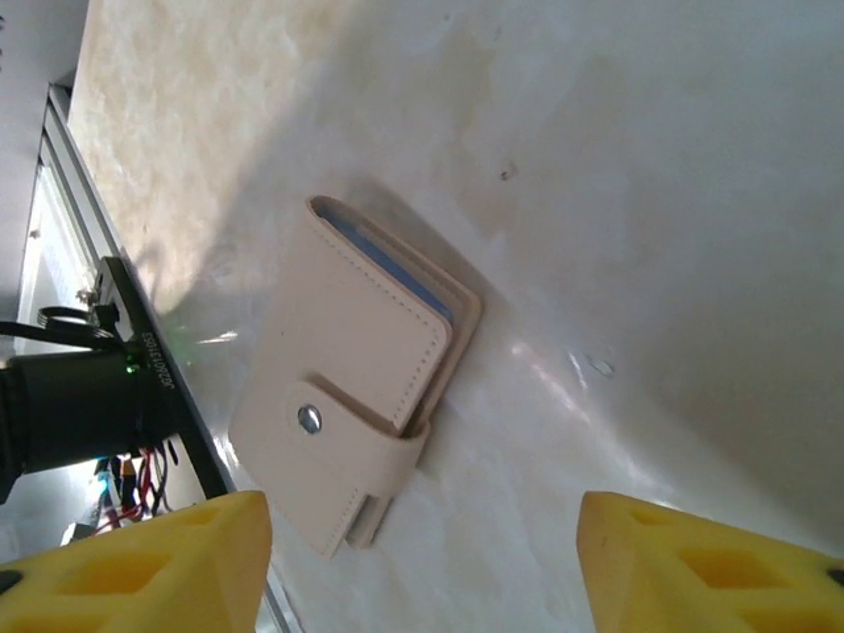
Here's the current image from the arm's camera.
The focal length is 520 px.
Operator: In this photo, is the gripper on the left or the right side of the blue credit card at pixel (347,230)?
Robot: right
Operator: In the photo, compared with the blue credit card at pixel (347,230), is the tan card holder at pixel (371,326) down or up?
Robot: down
Operator: Which sideways move, left or right, lines the gripper up with the tan card holder at pixel (371,326)?
Robot: left
Operator: Does pushing the gripper 0.093 metres ahead make its fingertips overshoot the tan card holder at pixel (371,326)? (Y/N)
Robot: Y
